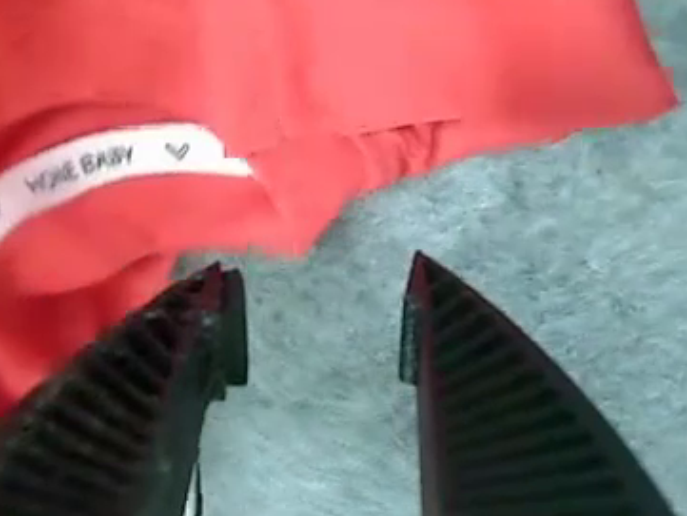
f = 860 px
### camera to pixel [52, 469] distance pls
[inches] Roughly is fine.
4 inches from the camera.

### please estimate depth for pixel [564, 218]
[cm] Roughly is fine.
Estimated at 19 centimeters.

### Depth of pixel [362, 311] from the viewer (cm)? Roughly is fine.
The camera is 22 centimeters from pixel [362, 311].

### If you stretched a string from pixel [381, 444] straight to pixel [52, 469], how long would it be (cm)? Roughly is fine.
The distance is about 17 centimeters.

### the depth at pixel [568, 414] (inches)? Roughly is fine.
Maybe 4 inches.

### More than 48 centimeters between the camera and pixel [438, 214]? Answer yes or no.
no

